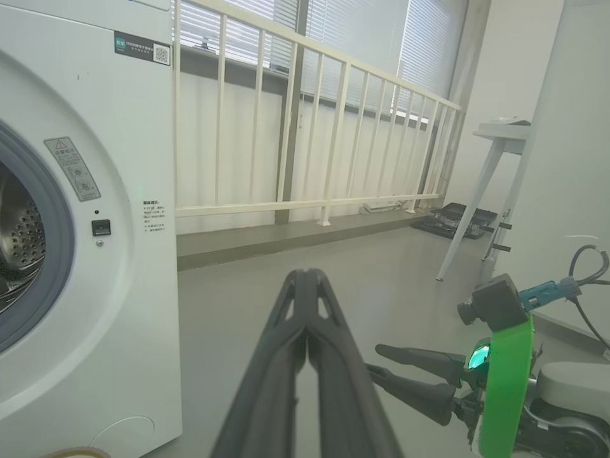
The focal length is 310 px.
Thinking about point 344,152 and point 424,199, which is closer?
point 344,152

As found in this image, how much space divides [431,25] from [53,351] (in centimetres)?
245.2

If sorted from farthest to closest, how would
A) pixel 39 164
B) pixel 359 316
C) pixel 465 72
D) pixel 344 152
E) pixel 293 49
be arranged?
pixel 465 72 → pixel 344 152 → pixel 293 49 → pixel 359 316 → pixel 39 164

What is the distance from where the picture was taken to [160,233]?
46.0 cm

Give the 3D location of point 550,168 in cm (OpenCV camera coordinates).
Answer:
(90.3, -22.1, 112.4)

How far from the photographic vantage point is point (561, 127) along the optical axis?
1074 mm

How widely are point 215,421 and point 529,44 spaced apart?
2.737m

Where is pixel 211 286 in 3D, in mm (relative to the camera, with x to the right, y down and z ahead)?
(-355, 217, 1224)

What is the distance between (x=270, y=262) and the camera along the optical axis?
149.4 cm

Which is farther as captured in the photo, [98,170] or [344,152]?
[344,152]

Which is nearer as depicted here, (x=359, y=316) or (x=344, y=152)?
(x=359, y=316)

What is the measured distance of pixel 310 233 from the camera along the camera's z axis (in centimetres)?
173.6

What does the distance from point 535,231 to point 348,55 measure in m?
1.121

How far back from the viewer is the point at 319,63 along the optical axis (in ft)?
4.693

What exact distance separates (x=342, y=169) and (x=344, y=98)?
1.325ft

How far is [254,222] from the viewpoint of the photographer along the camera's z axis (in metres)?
1.778

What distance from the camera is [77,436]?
473 millimetres

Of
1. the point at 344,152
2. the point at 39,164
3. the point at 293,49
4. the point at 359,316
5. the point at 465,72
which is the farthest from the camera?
the point at 465,72

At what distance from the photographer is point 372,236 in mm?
1996

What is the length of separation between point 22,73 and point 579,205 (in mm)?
1476

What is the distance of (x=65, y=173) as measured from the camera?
14.82 inches

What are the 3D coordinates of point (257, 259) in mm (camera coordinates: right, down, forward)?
(-225, 141, 1509)

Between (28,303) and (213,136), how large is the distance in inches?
43.59
